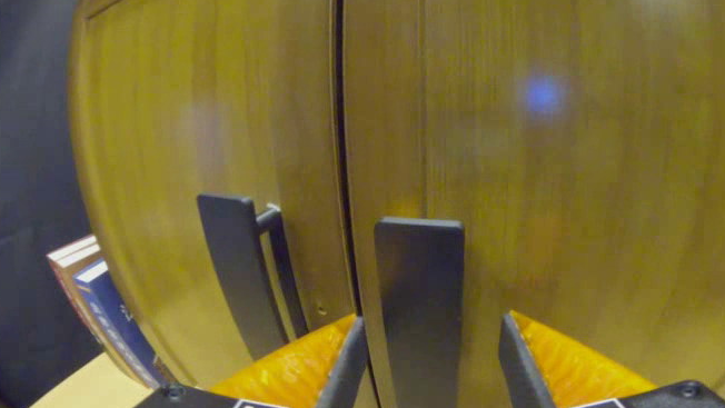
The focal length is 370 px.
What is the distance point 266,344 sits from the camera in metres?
0.166

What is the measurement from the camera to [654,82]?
3.63 inches

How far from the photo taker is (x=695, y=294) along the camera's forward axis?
0.112 m

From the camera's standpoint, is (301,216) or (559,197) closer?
(559,197)

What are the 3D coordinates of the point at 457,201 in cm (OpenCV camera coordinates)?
(3.8, -0.1, 14.0)

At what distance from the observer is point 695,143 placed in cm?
9.3

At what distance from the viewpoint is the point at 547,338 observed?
112mm

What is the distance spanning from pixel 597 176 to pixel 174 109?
0.217 metres

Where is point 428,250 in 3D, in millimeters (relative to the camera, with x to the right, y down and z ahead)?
(26, 21, 139)

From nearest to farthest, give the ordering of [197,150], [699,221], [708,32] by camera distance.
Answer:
[708,32], [699,221], [197,150]

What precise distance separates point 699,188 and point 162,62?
0.285 m

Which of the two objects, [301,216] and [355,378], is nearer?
[355,378]

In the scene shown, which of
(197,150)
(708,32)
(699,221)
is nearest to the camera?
(708,32)

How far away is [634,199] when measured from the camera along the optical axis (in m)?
0.112

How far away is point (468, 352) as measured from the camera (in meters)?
0.168

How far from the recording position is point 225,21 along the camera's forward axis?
0.488ft

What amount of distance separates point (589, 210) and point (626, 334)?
0.283 feet

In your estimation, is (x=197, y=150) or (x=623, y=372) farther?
(x=197, y=150)

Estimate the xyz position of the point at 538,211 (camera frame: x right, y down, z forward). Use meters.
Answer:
(0.070, 0.004, 0.129)

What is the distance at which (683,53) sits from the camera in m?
0.082

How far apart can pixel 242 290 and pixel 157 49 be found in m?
0.164

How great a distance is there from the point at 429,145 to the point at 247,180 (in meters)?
0.096

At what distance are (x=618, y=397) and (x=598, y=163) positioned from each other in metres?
0.097
